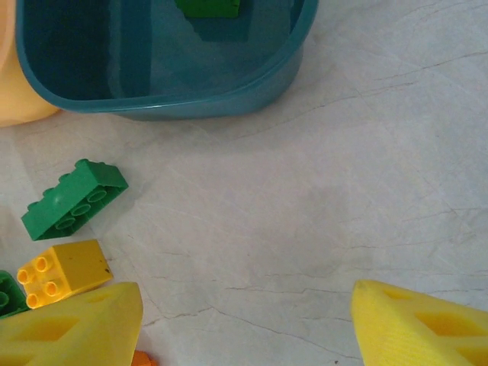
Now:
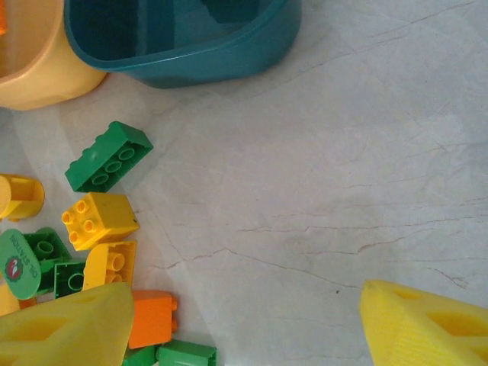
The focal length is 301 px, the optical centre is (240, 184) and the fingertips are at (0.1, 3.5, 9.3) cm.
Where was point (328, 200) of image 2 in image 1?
[327, 260]
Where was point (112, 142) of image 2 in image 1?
[80, 185]
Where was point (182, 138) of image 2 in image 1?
[163, 178]
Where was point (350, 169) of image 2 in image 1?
[352, 228]
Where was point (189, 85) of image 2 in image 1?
[172, 120]
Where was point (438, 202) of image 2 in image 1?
[446, 271]
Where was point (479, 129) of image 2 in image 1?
out of view
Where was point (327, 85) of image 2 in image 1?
[329, 130]
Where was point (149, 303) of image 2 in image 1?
out of view
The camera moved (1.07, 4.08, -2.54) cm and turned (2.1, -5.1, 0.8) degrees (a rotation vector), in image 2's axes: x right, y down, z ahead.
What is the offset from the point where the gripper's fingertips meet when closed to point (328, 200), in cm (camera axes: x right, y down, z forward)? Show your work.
Match in image 1: (327, 260)
Lens distortion: small
With the camera's turn undone = (327, 260) rotated by (-2.1, 5.1, -0.8) degrees = (359, 273)
Parallax in y = 273 − 200 = 73 px
Pixels from centre = 273 − 184 = 89 px
Depth = (focal length × move down − pixels from centre × move ahead) / parallax = (301 × 4.08 − 89 × (-2.54)) / 73 = (1228.08 − (-226.06)) / 73 = 1454.14 / 73 = 19.9 cm
Right of the camera = (x − centre x) × depth / focal length = (328 − 240) × 19.9 / 301 = 5.8 cm
Down from the camera = (y − centre y) × depth / focal length = (200 − 184) × 19.9 / 301 = 1.1 cm
Offset = (right, down, depth) − fingertips = (5.8, 1.1, 19.9) − (0.1, 3.5, 9.3) = (5.7, -2.4, 10.6) cm
Would closing now pinch that exact spot? no
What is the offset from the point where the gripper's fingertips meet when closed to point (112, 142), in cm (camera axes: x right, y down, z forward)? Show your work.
Match in image 1: (80, 185)
Lens distortion: small
With the camera's turn undone = (80, 185) rotated by (-2.1, 5.1, -0.8) degrees = (113, 198)
Parallax in y = 198 − 142 = 56 px
Pixels from centre = 198 − 184 = 14 px
Depth = (focal length × move down − pixels from centre × move ahead) / parallax = (301 × 4.08 − 14 × (-2.54)) / 56 = (1228.08 − (-35.56)) / 56 = 1263.64 / 56 = 22.6 cm
Right of the camera = (x − centre x) × depth / focal length = (112 − 240) × 22.6 / 301 = -9.6 cm
Down from the camera = (y − centre y) × depth / focal length = (142 − 184) × 22.6 / 301 = -3.2 cm
Offset = (right, down, depth) − fingertips = (-9.6, -3.2, 22.6) − (0.1, 3.5, 9.3) = (-9.7, -6.7, 13.3) cm
Would closing now pinch that exact spot? no
